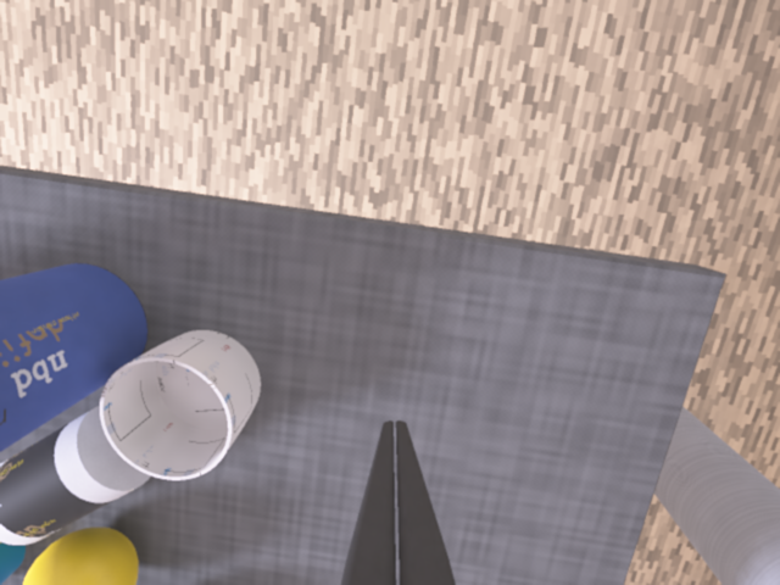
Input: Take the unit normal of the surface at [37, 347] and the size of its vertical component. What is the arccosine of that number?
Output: 90 degrees
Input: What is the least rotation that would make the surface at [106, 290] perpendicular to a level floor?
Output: 0 degrees
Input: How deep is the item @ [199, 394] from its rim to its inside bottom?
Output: 41 mm
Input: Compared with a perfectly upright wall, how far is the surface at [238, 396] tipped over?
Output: 1 degree
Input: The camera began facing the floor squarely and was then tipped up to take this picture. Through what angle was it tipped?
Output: 14 degrees
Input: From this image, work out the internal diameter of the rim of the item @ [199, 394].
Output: 61 mm
